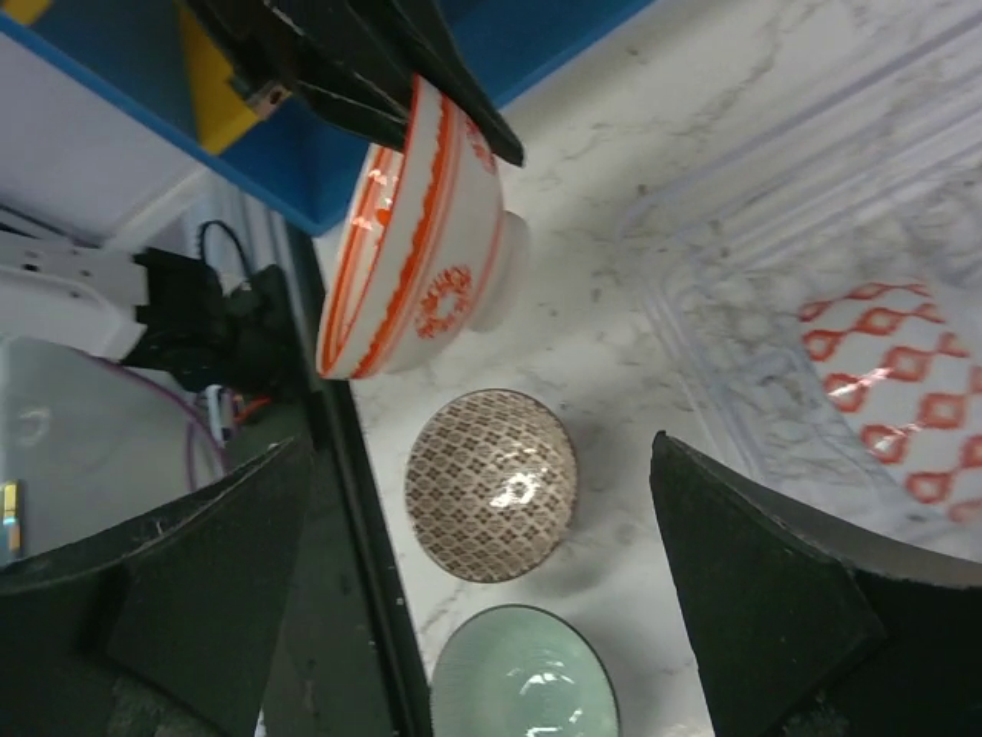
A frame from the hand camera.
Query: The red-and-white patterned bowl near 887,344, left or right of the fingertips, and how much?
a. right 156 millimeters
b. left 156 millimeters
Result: a
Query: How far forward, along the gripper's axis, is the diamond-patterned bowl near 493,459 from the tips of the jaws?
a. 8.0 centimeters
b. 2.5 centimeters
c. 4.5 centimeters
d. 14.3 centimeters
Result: d
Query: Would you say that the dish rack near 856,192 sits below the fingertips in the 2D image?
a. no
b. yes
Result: a
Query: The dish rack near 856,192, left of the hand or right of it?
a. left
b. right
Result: b
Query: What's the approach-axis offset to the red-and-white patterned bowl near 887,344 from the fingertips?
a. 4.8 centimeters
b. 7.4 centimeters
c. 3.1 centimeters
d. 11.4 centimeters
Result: b
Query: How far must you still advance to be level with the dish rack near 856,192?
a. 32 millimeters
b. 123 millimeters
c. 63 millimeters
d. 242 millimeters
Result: d
